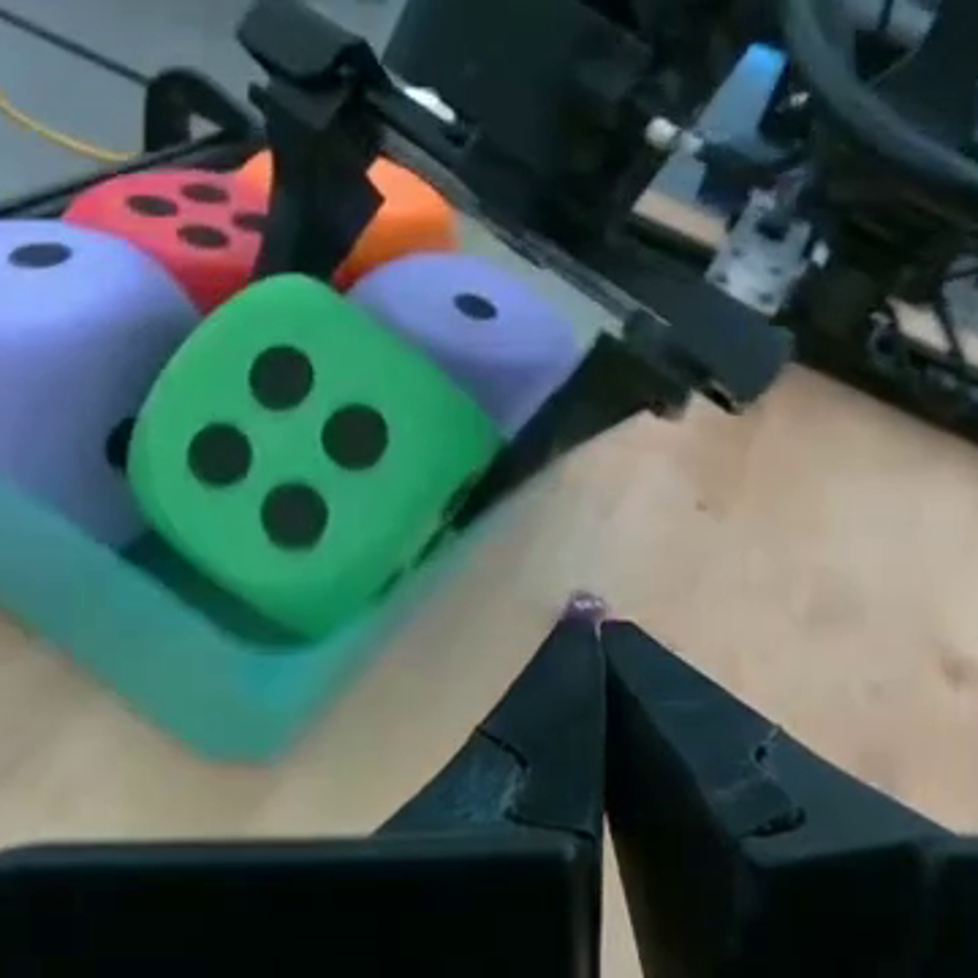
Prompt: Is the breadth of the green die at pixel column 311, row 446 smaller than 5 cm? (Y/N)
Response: N.

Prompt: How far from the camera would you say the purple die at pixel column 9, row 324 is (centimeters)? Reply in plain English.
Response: Roughly 23.2 cm.

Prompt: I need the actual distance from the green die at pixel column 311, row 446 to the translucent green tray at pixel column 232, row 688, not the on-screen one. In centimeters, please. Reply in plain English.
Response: Roughly 6.7 cm in a straight line.

